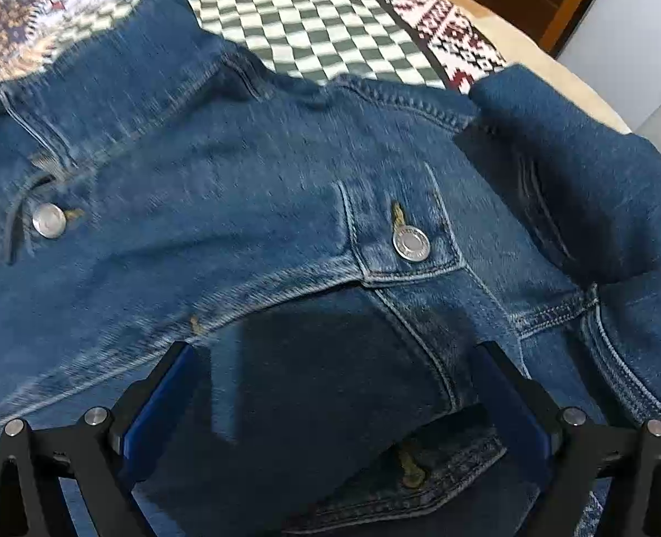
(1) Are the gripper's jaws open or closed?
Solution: Open
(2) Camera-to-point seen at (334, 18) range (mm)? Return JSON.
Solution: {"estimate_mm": 206}
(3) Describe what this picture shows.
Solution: A blue denim garment with metal buttons lies spread out over patterned fabric, with the two dark jaws of a gripper reaching in from the bottom corners.
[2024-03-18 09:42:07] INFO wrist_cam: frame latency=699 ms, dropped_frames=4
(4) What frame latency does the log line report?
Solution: 699 ms
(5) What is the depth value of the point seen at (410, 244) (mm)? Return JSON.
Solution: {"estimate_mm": 133}
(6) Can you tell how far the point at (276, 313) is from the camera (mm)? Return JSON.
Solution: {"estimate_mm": 130}
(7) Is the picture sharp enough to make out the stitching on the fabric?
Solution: Yes, the pale stitching lines are clear enough to see.
